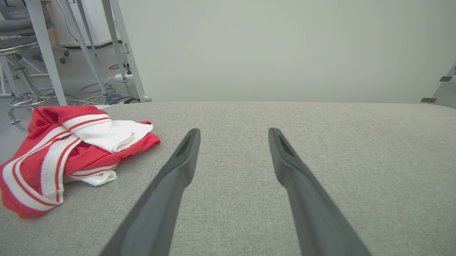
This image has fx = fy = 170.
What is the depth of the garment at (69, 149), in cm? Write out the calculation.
True span ≈ 12.3 cm
Edge pixels: (48, 107), (86, 182)
Span in the image = √((86 − 48)² + (182 − 107)²) = 84 px
Distance from the camera = focal length × true span ÷ span in the image = 170 × 12.3 ÷ 84 = 24.9 cm
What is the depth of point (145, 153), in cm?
29.8
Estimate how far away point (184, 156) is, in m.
0.08
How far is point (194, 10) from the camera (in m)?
0.55
